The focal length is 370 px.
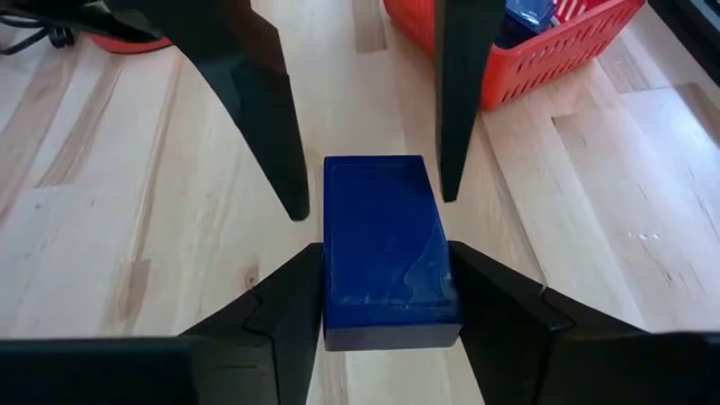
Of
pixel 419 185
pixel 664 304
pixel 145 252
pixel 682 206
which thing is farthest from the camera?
pixel 145 252

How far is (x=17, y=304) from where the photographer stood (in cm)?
20.5

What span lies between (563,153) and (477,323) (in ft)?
0.52

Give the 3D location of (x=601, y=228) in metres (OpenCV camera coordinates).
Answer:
(0.121, 0.015, 0.180)

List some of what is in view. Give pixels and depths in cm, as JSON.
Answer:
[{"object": "navy block", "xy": [386, 248], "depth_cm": 9.8}]

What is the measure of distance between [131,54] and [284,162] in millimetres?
287

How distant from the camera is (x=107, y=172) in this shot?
0.25 m

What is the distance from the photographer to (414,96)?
242 millimetres

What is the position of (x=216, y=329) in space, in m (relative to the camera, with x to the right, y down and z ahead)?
(-0.023, 0.021, 0.060)

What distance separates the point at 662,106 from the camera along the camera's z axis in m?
0.21

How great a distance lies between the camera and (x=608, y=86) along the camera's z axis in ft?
0.73

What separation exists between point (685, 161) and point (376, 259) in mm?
196

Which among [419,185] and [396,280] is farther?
[419,185]

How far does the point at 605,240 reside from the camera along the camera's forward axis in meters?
0.18

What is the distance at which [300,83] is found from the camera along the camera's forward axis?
10.38 inches

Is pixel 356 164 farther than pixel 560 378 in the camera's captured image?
Yes

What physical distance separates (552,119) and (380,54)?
0.13 metres

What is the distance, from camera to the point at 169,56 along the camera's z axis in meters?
0.30
